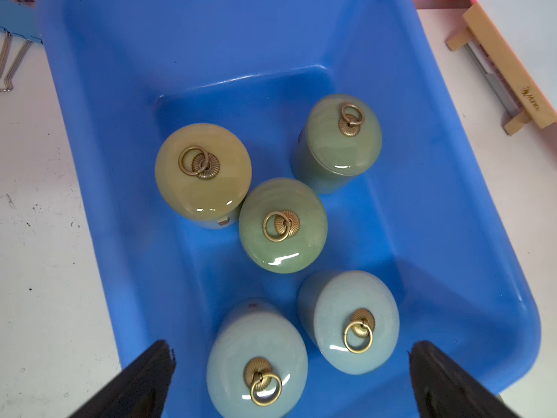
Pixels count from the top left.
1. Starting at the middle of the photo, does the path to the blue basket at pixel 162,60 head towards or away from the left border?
Towards
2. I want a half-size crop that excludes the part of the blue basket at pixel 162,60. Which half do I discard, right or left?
Left
